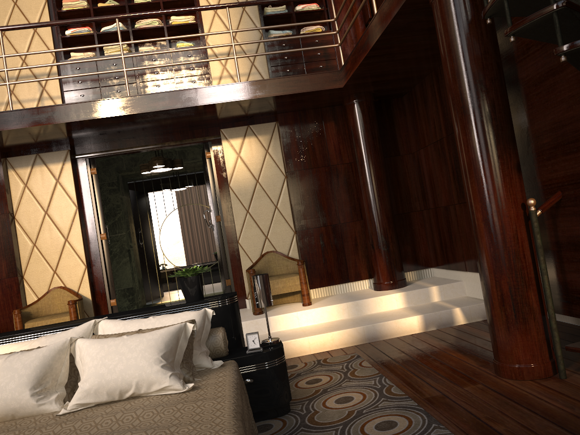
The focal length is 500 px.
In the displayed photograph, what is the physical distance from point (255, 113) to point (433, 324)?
260cm

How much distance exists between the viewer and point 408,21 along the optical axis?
328 cm

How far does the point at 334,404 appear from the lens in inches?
107

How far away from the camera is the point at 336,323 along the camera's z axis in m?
4.30

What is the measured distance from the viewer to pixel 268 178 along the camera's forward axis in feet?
17.1

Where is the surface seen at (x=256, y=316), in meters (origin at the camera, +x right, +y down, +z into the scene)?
(-0.30, 0.89, 4.51)

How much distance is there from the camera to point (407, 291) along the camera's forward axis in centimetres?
456

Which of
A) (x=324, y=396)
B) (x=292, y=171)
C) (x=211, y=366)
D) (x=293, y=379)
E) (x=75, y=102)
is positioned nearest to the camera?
(x=211, y=366)

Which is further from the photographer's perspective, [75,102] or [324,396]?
[75,102]

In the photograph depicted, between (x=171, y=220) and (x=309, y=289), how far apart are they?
2942 mm

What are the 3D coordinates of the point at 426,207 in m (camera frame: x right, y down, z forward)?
(1.40, -0.10, 5.13)

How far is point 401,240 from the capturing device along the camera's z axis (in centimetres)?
524

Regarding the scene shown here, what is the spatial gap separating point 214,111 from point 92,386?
3136 millimetres

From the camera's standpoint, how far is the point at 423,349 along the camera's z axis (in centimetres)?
357

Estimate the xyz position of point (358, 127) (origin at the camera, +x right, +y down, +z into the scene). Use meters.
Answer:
(0.67, -0.87, 4.88)

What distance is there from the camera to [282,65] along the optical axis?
534cm

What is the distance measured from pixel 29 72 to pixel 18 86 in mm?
172

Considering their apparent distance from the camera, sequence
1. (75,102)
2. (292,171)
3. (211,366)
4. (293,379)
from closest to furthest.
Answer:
(211,366) → (293,379) → (75,102) → (292,171)

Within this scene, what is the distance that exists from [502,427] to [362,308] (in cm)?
238

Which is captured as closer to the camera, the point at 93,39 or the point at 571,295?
the point at 571,295

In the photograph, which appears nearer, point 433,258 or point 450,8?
point 450,8

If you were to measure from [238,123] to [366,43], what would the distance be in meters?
1.86

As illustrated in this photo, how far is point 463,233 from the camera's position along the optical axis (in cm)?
444
